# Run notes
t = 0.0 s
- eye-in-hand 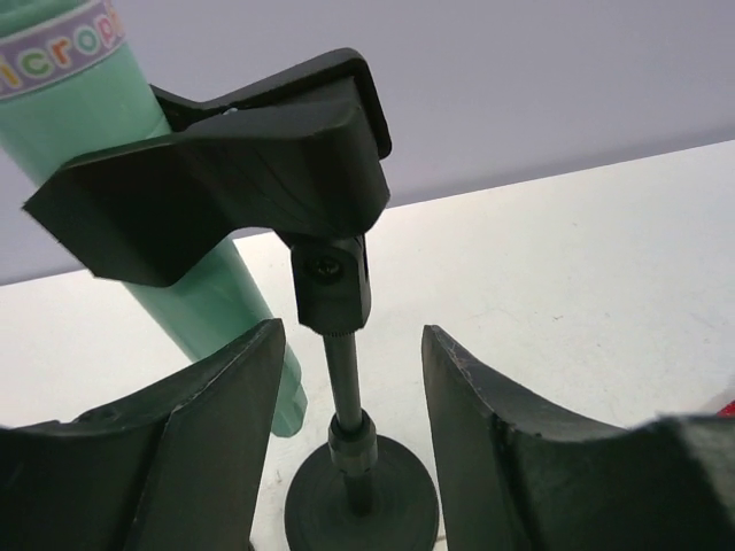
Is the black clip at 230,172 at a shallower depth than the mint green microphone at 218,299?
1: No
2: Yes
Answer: 2
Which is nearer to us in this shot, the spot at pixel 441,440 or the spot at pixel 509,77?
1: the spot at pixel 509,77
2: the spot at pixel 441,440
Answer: 2
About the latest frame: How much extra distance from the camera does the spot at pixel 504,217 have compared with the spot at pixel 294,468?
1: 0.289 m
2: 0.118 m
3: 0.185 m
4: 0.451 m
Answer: 3
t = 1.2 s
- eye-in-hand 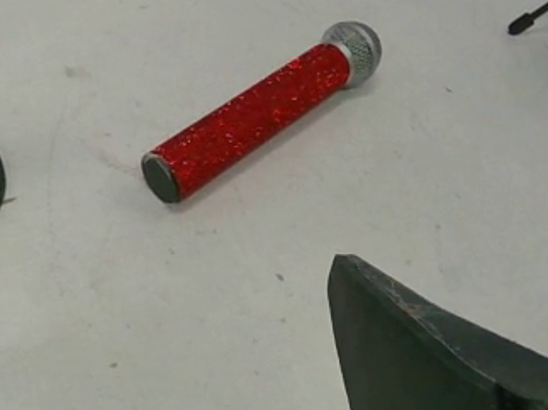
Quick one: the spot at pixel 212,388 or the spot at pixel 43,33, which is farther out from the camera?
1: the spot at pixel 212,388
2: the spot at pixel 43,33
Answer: 2
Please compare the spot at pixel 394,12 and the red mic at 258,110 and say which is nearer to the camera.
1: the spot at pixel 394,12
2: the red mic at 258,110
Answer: 2
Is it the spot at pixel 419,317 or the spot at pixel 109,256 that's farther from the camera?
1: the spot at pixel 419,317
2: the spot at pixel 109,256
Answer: 2
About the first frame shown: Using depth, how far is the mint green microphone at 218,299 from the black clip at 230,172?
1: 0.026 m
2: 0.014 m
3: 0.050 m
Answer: 3
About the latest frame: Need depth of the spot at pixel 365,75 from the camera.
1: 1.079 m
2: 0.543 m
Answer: 2
